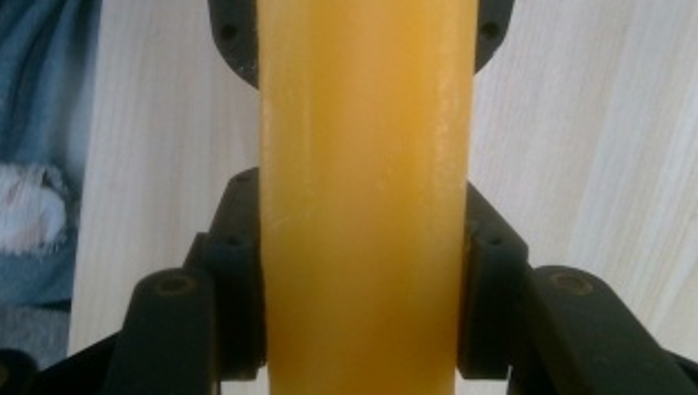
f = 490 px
Find which of pixel (422, 239) and pixel (14, 230) lies farther from the camera.
Between pixel (422, 239) and pixel (14, 230), the more distant from the lens is pixel (14, 230).
Is the block at (366, 172) in front of pixel (137, 32), as seen from the camera?
yes
Compute the depth of pixel (665, 201) in camera coordinates. In m, please. A rough figure will do.
The range from the camera to pixel (665, 201) is 0.23 metres.
Where along the depth axis is pixel (333, 230), counting from the camera in m? A rough figure will do.
Seen from the camera, pixel (333, 230) lies at a depth of 0.06 metres.
